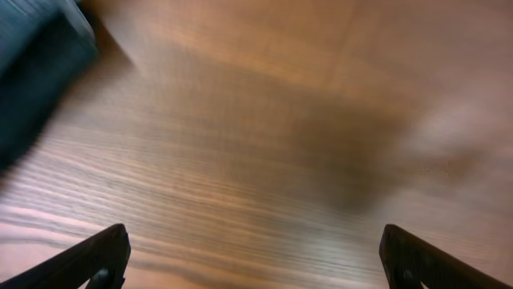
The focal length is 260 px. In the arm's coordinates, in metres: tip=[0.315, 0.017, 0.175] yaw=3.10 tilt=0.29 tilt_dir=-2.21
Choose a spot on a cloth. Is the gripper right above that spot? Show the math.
Cloth: at (49, 51)
Going straight down, the gripper lands at: (226, 139)
Error right in the image ≈ -0.136 m
Error up in the image ≈ 0.079 m
Image right, in the arm's axes = (cos(yaw), sin(yaw)) = (cos(3.10), sin(3.10)) = (-0.999, 0.042)
Image up, in the arm's axes = (-sin(yaw), cos(yaw)) = (-0.042, -0.999)
Move = error right * image right + error up * image up = -0.136 * (-0.999, 0.042) + 0.079 * (-0.042, -0.999) = (0.133, -0.085) m
Target = tip + move = (0.315, 0.017) + (0.133, -0.085) = (0.448, -0.068) m
Length of the move = sqrt(0.133^2 + (-0.085)^2) = 0.158 m
Lined up (within 0.02 m)? 0.158 >= 0.02, so no
